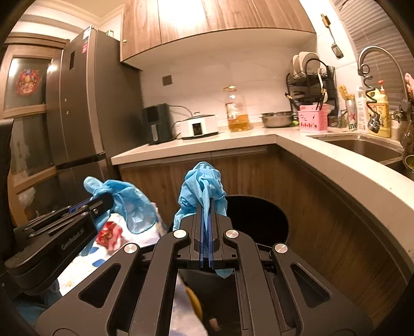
[request] which one is more distant the curved countertop located at x=336, y=165 or pixel x=108, y=97
[reply] pixel x=108, y=97
[request] When you look at this picture and think about how far things are from the camera, which would you say is nearer, the tall fridge located at x=85, y=103 or the black trash bin located at x=258, y=219?
[reply] the black trash bin
[request] Which is nearest the camera out of pixel x=320, y=97 and pixel x=255, y=59?
[reply] pixel x=320, y=97
[request] Check which of pixel x=171, y=89 and pixel x=184, y=129 is farther from the camera.
[reply] pixel x=171, y=89
[request] How far is the curved countertop located at x=336, y=165 located from the black trash bin located at x=258, y=219?
[reply] around 215 mm
[request] From this vantage point, how far off is pixel x=271, y=57?
[reply] around 1052 mm
[request] How far is the tall fridge located at x=85, y=103 to pixel x=184, y=129?
[reply] around 698 mm
